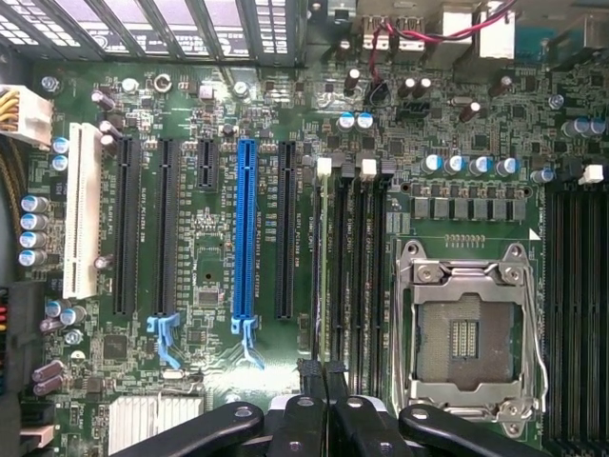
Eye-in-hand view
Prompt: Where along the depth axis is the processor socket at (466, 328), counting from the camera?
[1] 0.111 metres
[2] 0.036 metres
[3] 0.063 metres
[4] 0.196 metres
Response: 4

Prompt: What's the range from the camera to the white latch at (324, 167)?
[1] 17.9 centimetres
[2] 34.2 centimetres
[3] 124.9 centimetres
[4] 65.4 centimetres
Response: 1

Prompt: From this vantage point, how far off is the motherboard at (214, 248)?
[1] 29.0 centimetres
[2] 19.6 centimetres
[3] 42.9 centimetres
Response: 2

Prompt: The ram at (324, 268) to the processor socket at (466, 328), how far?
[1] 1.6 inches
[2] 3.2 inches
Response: 2

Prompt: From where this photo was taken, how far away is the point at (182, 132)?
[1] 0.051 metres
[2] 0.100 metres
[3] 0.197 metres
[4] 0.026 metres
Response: 3

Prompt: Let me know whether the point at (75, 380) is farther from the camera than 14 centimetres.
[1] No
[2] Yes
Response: 2

